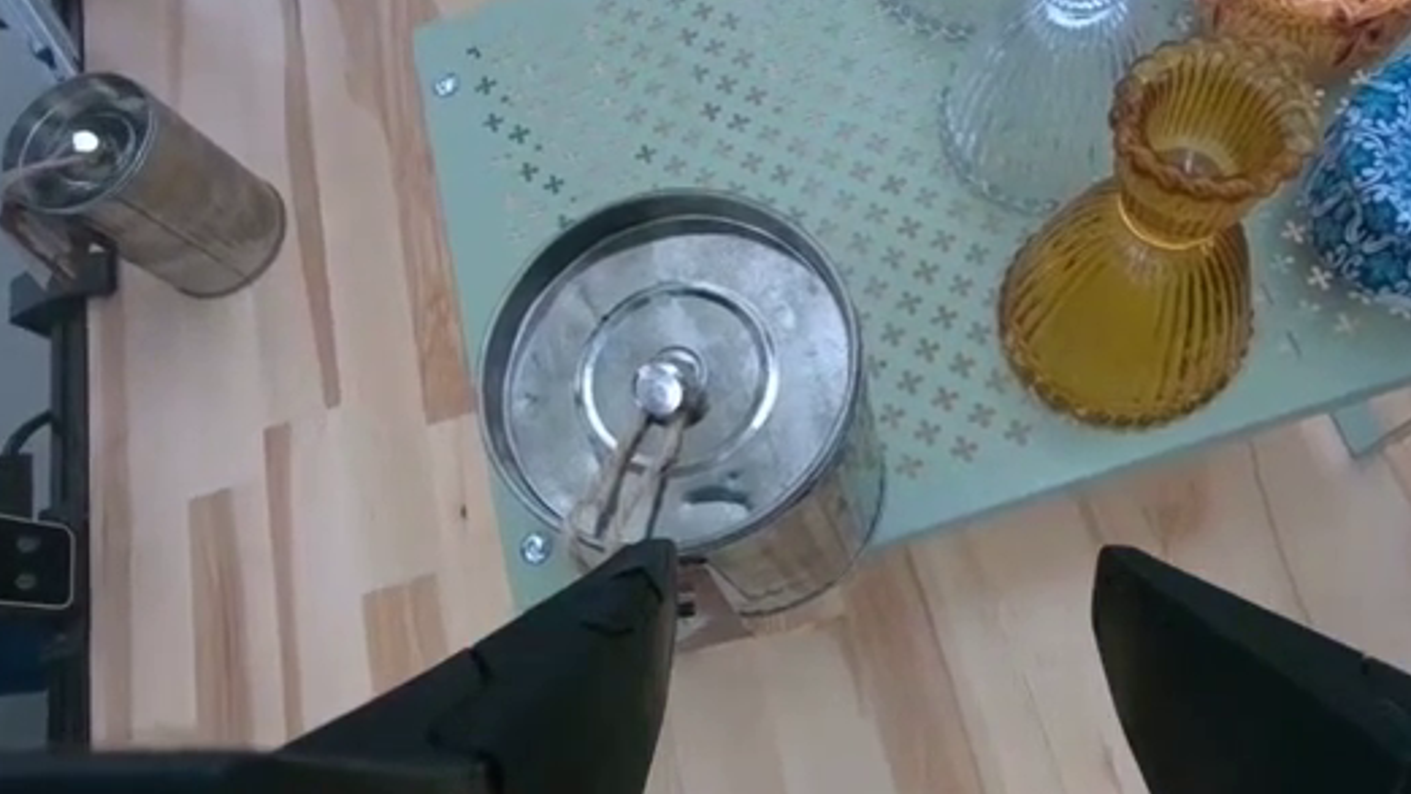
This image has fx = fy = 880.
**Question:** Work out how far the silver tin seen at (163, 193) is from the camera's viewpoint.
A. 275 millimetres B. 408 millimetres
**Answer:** B. 408 millimetres

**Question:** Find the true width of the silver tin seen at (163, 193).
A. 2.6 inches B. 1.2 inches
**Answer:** A. 2.6 inches

